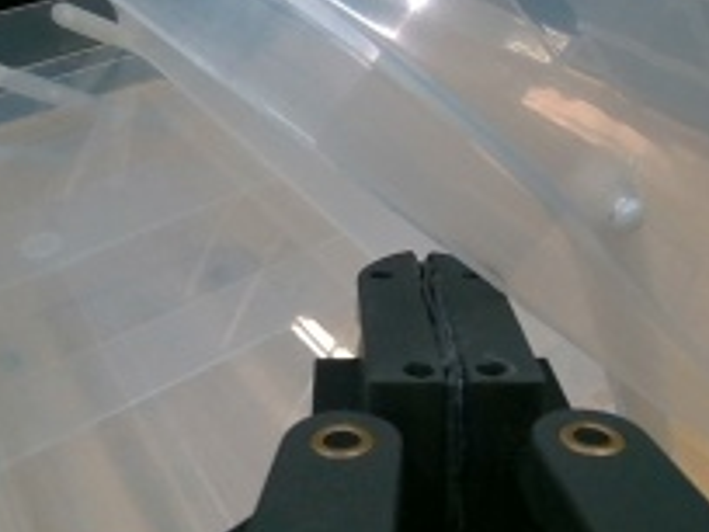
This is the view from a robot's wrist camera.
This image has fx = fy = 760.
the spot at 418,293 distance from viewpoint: 4 inches.
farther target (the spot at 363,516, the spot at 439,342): The spot at 439,342.
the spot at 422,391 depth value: 3 inches.
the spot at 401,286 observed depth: 4 inches.
